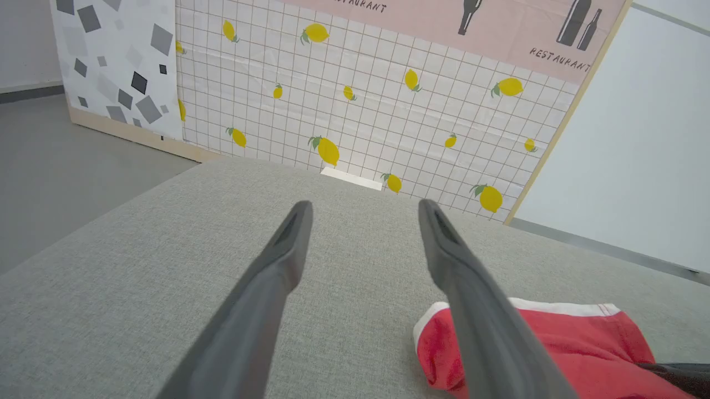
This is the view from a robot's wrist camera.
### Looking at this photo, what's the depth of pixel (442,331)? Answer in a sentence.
Along the camera's viewing axis, pixel (442,331) is 7.2 inches out.

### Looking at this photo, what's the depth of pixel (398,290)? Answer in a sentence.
Along the camera's viewing axis, pixel (398,290) is 10.2 inches out.

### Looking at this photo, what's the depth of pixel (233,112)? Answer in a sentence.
Along the camera's viewing axis, pixel (233,112) is 37.7 inches out.

